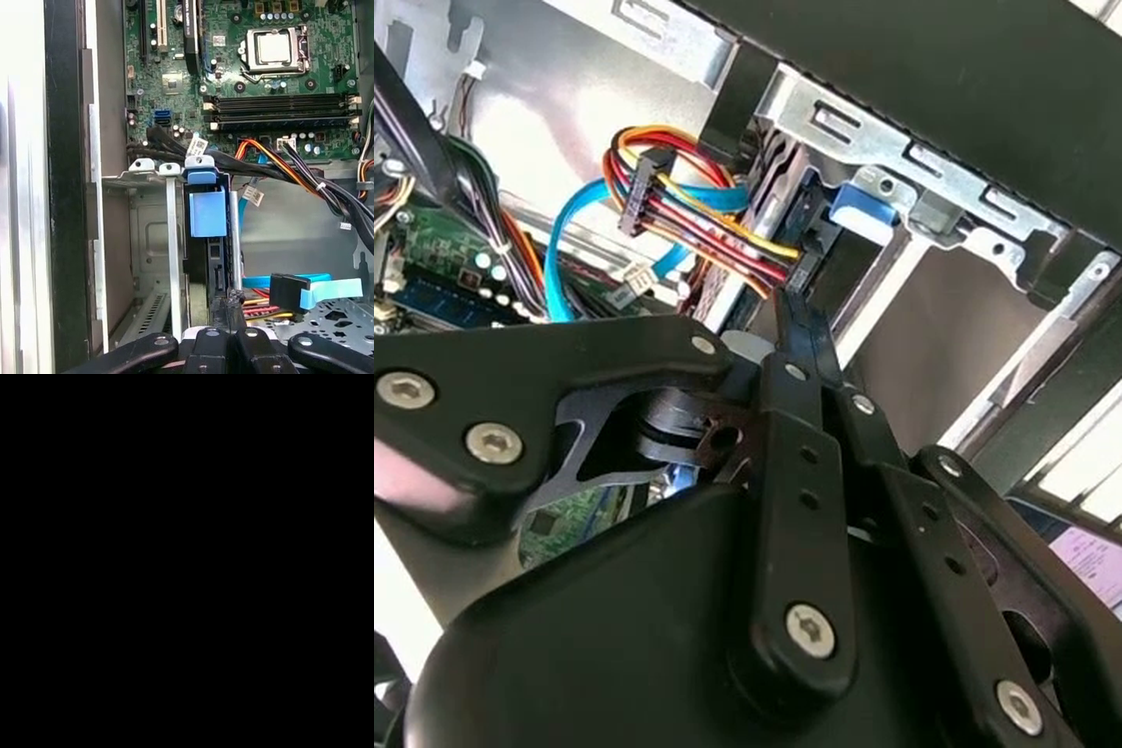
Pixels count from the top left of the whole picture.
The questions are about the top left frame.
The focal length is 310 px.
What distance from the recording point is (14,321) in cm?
35.1

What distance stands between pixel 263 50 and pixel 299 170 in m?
0.141

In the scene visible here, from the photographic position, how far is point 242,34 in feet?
1.068

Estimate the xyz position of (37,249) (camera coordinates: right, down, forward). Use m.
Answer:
(-0.166, 0.070, 0.351)

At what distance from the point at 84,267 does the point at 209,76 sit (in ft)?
0.783

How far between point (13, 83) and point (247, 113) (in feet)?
0.869

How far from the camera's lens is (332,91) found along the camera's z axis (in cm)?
31.7

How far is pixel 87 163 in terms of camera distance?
0.174m

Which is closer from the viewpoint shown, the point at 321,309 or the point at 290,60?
the point at 321,309

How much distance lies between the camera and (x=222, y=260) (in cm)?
18.5

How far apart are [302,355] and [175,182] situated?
0.115 m

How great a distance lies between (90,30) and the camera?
0.180 metres

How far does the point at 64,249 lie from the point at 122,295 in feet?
0.425

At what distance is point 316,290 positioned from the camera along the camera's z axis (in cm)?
12.4

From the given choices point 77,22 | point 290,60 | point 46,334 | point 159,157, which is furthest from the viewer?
point 46,334

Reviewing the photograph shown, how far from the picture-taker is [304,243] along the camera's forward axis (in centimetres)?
33.0

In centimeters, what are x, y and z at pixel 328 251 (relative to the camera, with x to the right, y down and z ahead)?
(15.6, 7.1, 32.8)

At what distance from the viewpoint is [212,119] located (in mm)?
309

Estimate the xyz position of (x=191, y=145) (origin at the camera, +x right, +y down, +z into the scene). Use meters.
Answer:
(0.004, -0.033, 0.253)

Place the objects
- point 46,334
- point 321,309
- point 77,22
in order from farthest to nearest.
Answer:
1. point 46,334
2. point 321,309
3. point 77,22

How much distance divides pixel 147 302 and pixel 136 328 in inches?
2.54

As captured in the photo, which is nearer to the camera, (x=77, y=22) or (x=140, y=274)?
(x=77, y=22)

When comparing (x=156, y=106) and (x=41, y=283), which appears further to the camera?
(x=41, y=283)
